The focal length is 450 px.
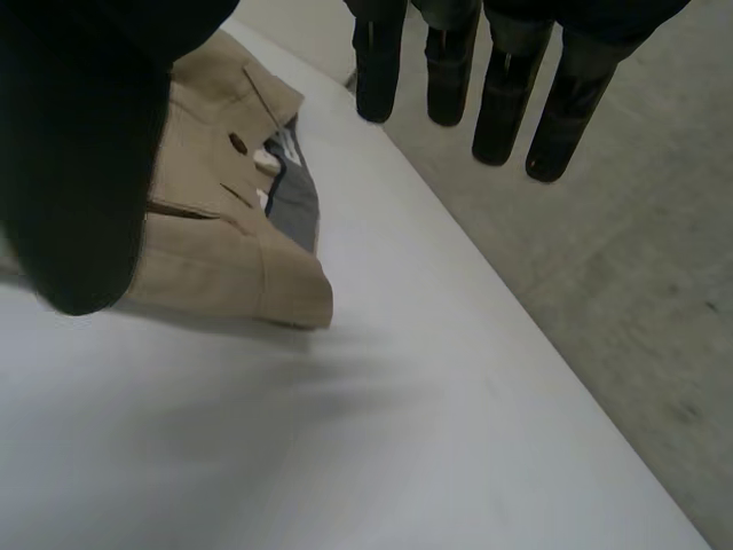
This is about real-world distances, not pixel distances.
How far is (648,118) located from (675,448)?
0.39m

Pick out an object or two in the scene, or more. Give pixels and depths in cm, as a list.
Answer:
- button [237,143]: 34.7 cm

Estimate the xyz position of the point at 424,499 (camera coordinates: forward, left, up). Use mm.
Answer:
(243, -33, -123)

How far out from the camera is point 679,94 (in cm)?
53.4

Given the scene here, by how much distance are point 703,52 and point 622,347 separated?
14.17 inches

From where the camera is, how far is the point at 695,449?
0.49m

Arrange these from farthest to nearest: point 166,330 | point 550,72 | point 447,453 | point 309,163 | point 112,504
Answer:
point 550,72, point 309,163, point 447,453, point 166,330, point 112,504

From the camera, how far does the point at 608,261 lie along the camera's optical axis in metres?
0.57

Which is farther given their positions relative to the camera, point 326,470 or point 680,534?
point 680,534

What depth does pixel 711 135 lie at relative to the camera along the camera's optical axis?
1.673 ft

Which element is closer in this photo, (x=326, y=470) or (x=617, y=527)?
(x=326, y=470)

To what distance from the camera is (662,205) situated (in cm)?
53.5

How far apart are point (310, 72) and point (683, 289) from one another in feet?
2.15

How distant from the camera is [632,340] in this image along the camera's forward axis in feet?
1.77

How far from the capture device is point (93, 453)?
154mm

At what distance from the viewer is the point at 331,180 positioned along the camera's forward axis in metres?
0.49

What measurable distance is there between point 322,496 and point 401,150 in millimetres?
685

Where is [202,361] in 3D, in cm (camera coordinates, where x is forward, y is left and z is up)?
(21.1, 7.5, -4.2)
